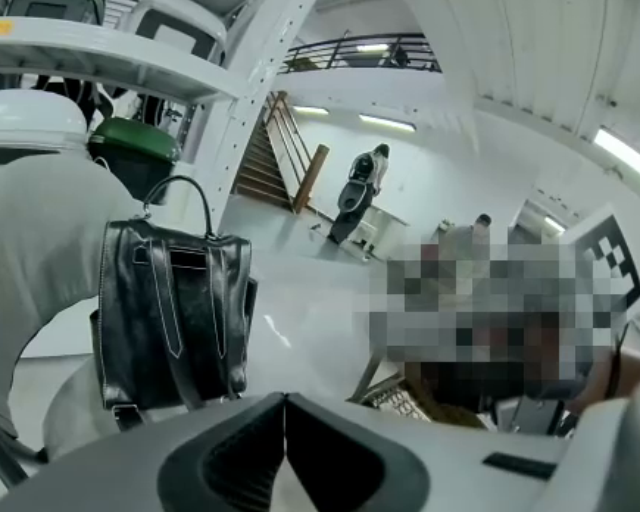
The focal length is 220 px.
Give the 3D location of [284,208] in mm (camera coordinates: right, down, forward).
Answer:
(-653, -922, 4188)

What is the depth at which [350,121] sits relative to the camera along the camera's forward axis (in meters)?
4.716

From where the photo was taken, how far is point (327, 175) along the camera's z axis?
473.0 centimetres

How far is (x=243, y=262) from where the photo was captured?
35.5 cm

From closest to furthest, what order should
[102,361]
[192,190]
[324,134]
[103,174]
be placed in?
[102,361]
[103,174]
[192,190]
[324,134]

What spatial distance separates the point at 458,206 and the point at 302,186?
283.5cm

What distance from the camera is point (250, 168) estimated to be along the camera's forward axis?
3945mm

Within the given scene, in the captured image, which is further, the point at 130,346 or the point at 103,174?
the point at 103,174

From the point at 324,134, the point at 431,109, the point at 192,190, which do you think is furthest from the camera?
the point at 324,134

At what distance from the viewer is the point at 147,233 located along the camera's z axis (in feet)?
0.829

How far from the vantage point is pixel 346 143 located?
4.728 meters

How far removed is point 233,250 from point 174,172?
400 mm

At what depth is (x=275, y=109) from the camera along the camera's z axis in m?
4.918

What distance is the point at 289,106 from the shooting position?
5136 mm

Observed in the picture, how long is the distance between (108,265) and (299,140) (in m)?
5.082

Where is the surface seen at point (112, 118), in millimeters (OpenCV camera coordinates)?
(-576, -439, 435)

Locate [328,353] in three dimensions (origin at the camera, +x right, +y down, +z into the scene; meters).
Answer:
(0.076, 0.660, 1.424)

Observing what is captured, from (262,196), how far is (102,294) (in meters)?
3.959

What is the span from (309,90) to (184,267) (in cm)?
600.6

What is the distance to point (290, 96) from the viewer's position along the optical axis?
5165 mm

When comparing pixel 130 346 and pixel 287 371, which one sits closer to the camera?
pixel 130 346

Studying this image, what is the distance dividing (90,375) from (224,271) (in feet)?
1.166

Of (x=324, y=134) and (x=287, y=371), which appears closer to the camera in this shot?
(x=287, y=371)
